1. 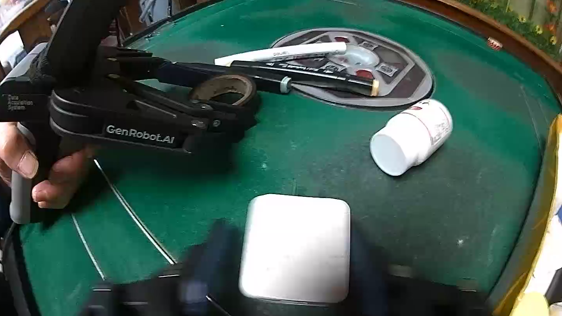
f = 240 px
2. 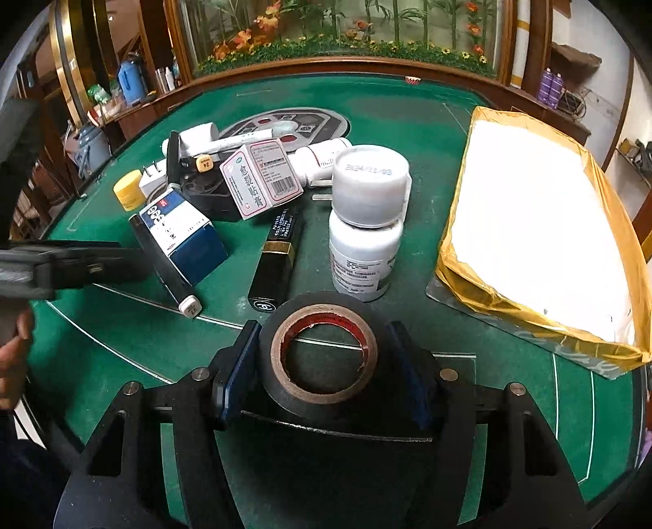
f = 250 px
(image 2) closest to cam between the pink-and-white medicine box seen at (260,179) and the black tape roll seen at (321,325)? The black tape roll
